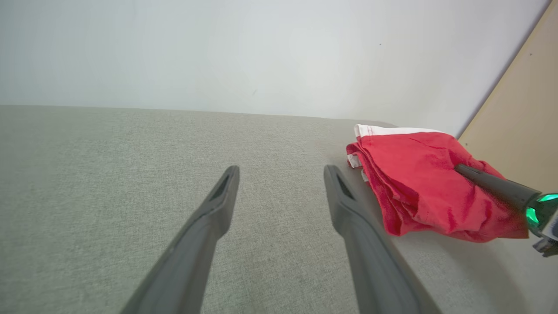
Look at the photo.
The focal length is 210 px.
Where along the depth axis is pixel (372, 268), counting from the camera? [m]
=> 0.060 meters
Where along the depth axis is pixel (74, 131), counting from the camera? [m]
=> 0.241 meters
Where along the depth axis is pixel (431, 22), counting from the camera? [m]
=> 0.696 meters
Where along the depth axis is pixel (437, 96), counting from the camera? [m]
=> 0.918 meters
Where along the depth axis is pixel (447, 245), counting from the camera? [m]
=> 0.235 meters
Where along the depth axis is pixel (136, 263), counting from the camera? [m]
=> 0.141 meters
